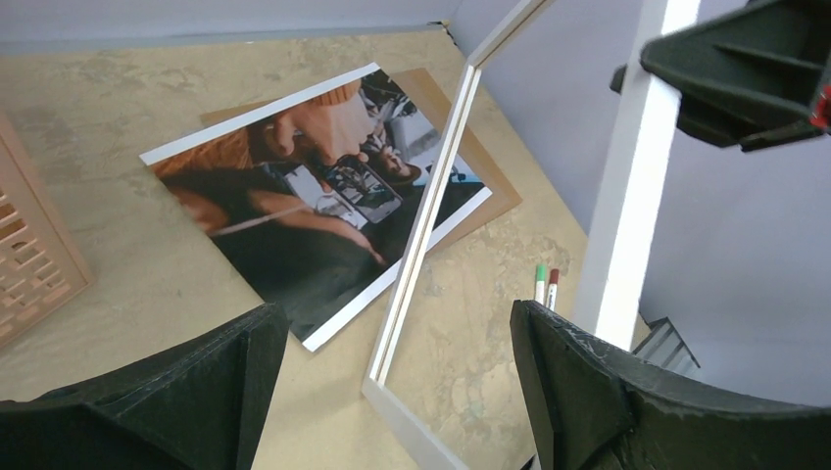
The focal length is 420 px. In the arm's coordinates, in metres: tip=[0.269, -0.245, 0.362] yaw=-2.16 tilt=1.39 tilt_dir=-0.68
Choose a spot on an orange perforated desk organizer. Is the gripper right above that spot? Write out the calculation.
Orange perforated desk organizer: pixel (44, 273)
Spot straight below the gripper: (267, 426)
Gap right in the image ~ -0.200 m
Gap up in the image ~ 0.095 m
Image right, in the arm's axes = (cos(yaw), sin(yaw)) = (cos(-2.16), sin(-2.16)) = (-0.556, -0.831)
Image up, in the arm's axes = (-sin(yaw), cos(yaw)) = (0.831, -0.556)
Move = gap right * image right + gap up * image up = -0.200 * (-0.556, -0.831) + 0.095 * (0.831, -0.556) = (0.190, 0.113) m
Goal = tip + move = (0.269, -0.245) + (0.190, 0.113) = (0.459, -0.132) m
Distance to move = sqrt(0.190**2 + 0.113**2) = 0.221 m
Lined up (within 0.02 m)? 0.221 >= 0.02, so no
